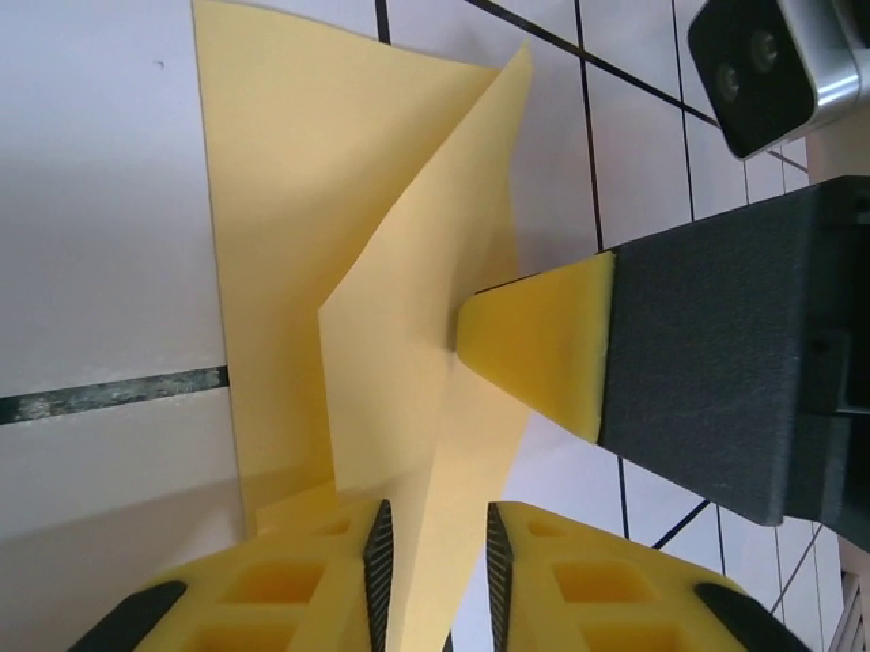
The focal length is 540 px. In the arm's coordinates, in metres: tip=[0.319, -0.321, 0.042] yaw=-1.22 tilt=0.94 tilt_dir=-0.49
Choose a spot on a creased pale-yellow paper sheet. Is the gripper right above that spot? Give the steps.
Creased pale-yellow paper sheet: pixel (358, 150)
Where the gripper would land: (331, 497)
Gap right in the picture ≈ 0.005 m
Gap up in the picture ≈ 0.079 m
Picture right, in the arm's axes = (cos(yaw), sin(yaw)) = (cos(-1.22), sin(-1.22)) = (0.344, -0.939)
Picture up, in the arm's axes = (-sin(yaw), cos(yaw)) = (0.939, 0.344)
Move = gap right · picture right + gap up · picture up = 0.005 · (0.344, -0.939) + 0.079 · (0.939, 0.344) = (0.076, 0.022) m
New position = tip + move = (0.319, -0.321) + (0.076, 0.022) = (0.395, -0.299) m
Length of the move = √(0.076² + 0.022²) = 0.079 m
Lined up (within 0.02 m)? 0.079 ≥ 0.02, so no
